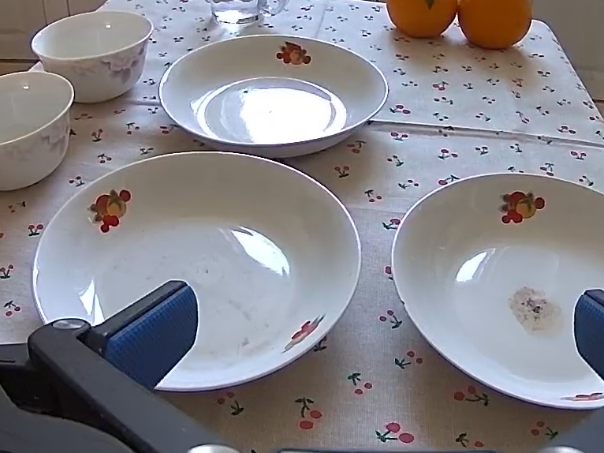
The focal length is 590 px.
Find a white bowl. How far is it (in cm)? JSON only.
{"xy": [11, 124], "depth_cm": 38.7}
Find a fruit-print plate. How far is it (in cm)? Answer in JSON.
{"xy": [493, 260], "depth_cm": 35.5}
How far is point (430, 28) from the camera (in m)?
0.623
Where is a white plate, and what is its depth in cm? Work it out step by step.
Position in the image: (270, 95)
Edge pixels: (161, 80), (378, 110)
Span in the image = √((378 − 161)² + (110 − 80)²) = 219 px
Actual span ≈ 17.7 cm
Depth = focal length × actual span ÷ span in the image = 590 × 17.7 ÷ 219 = 47.7 cm
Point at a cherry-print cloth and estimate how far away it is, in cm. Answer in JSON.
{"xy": [467, 110], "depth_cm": 52.0}
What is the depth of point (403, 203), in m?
0.399
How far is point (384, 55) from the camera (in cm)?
59.6
